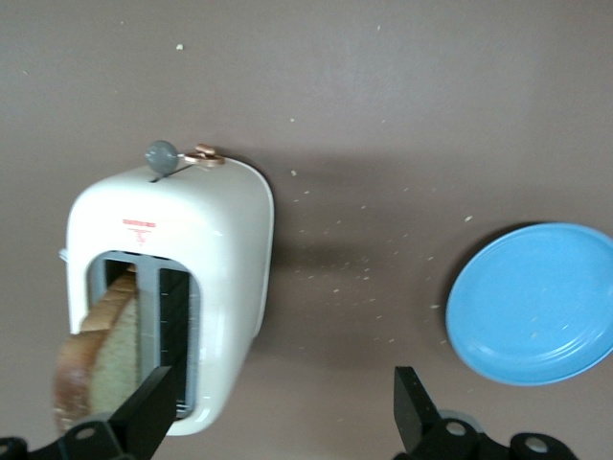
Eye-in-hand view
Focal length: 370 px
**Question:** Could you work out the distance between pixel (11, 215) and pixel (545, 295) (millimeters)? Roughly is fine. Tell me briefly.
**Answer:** Pixel (545, 295) lies at a distance from pixel (11, 215) of about 631 mm.

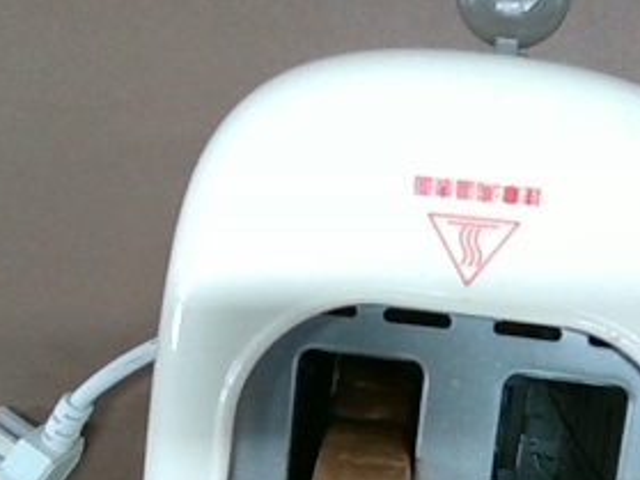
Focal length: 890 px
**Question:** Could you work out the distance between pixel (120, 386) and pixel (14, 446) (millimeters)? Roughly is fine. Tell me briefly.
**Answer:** Pixel (14, 446) lies at a distance from pixel (120, 386) of about 43 mm.

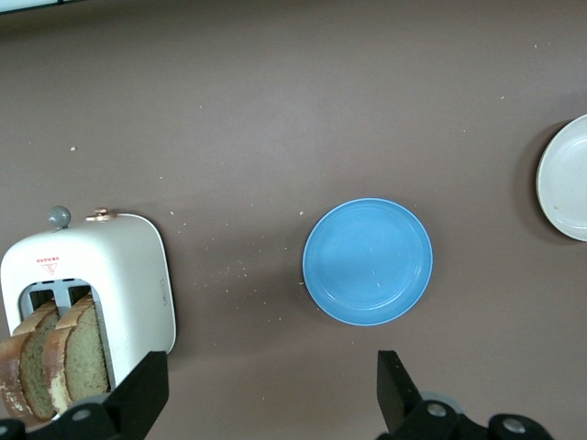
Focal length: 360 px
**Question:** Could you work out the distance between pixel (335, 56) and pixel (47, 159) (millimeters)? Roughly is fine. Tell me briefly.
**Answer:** Pixel (47, 159) lies at a distance from pixel (335, 56) of about 449 mm.

